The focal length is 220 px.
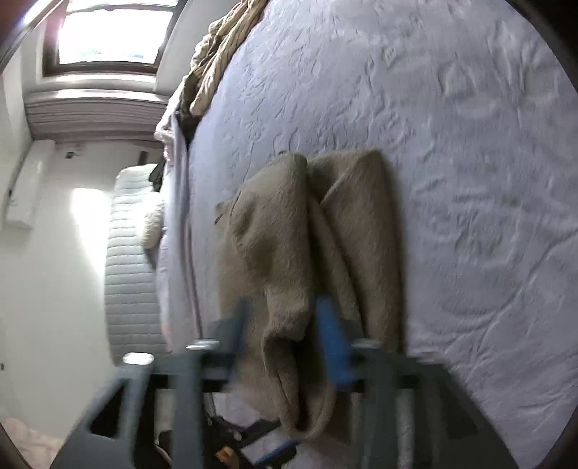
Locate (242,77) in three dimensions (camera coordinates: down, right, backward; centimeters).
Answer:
(-34.8, -8.6, -35.7)

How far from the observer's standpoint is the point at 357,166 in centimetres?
13.3

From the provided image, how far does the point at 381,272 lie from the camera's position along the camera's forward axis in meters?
0.12

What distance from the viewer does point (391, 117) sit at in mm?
120

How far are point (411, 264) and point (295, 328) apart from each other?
0.09 metres

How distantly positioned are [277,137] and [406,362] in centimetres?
25.3

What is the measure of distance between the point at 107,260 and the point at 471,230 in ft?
5.74

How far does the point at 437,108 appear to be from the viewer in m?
0.09

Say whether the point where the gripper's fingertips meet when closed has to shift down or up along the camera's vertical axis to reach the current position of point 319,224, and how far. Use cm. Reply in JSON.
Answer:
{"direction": "up", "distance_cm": 5.1}

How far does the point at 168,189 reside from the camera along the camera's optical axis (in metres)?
1.07

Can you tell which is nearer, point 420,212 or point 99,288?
point 420,212

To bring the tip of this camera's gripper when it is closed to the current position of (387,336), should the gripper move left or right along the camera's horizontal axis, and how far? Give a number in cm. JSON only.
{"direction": "right", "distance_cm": 6.3}

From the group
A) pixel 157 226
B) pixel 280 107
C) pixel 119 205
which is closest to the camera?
pixel 280 107

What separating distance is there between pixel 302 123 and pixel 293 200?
0.355 ft

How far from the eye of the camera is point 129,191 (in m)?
1.38

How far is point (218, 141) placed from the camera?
43.8 cm

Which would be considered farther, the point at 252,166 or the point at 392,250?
the point at 252,166

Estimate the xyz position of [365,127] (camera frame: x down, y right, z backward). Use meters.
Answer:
(-0.088, 0.061, -0.141)

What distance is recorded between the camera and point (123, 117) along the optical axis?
4.248ft

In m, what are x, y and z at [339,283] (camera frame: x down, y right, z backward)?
(0.024, 0.035, -0.137)

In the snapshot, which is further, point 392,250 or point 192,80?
point 192,80

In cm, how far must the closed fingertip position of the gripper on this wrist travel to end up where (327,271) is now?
3.7

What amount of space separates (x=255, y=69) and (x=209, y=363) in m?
0.43

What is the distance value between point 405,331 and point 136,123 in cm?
223.1

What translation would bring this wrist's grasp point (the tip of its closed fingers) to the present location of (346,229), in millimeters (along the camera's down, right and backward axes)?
(-47, 40, -13)

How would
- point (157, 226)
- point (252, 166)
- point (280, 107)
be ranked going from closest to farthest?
point (280, 107) < point (252, 166) < point (157, 226)

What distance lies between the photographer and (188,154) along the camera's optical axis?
75.5 centimetres
